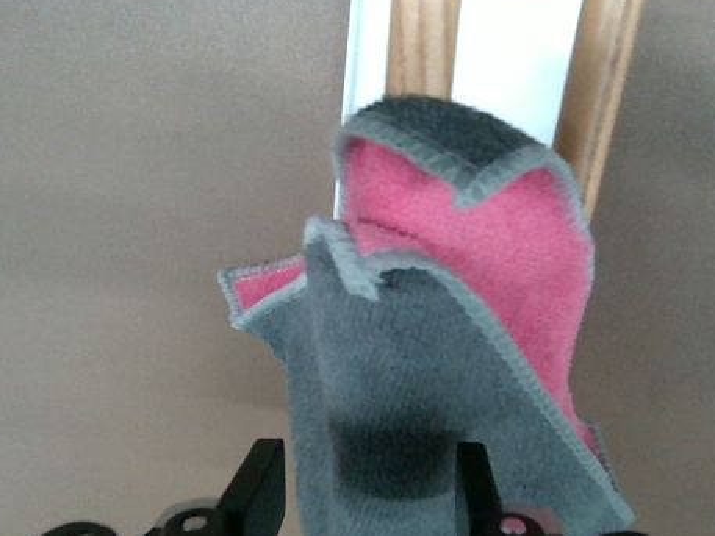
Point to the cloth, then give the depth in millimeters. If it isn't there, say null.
(432, 352), 139 millimetres
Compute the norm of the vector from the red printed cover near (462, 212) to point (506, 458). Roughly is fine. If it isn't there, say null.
null
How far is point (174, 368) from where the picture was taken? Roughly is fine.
about 319 millimetres
